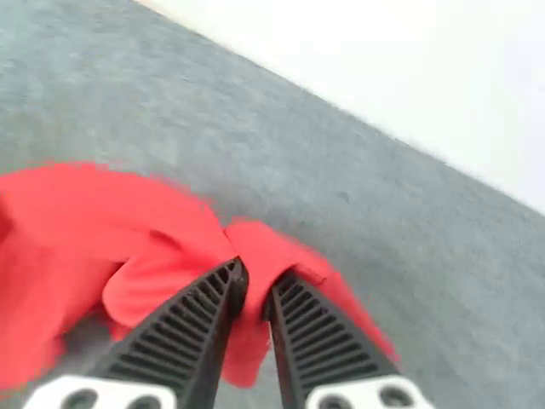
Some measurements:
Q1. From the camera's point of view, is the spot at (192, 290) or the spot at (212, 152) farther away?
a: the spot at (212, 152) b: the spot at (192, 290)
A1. a: the spot at (212, 152)

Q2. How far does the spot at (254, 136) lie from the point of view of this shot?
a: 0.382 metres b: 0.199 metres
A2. a: 0.382 metres

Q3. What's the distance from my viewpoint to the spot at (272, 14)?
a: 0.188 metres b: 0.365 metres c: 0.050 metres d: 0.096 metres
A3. b: 0.365 metres

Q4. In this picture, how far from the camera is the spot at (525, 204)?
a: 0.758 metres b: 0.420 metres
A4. b: 0.420 metres

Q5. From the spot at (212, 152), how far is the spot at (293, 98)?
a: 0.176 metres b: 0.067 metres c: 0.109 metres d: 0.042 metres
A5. c: 0.109 metres

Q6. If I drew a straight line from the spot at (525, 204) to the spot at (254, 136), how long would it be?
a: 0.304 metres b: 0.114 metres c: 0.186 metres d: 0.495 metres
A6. a: 0.304 metres

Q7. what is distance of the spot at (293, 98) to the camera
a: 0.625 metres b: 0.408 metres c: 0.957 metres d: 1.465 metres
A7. b: 0.408 metres

